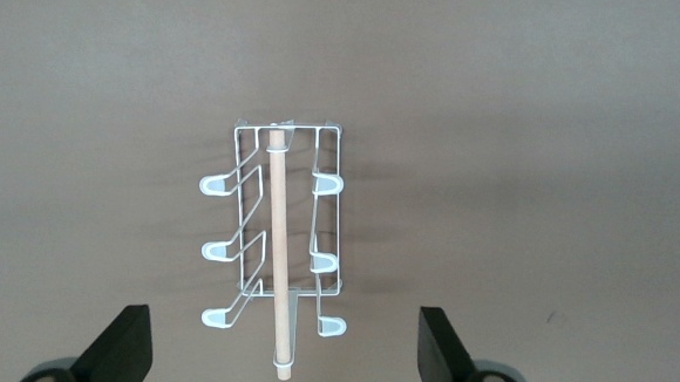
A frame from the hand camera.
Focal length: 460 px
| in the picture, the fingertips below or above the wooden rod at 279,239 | Below. |
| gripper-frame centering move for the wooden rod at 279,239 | Left: 0.8 inches; down: 1.3 inches. |
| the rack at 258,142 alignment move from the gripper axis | Left: 2.4 inches; up: 2.0 inches. |
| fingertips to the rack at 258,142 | 17.1 inches. |
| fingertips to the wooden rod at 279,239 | 10.3 inches. |
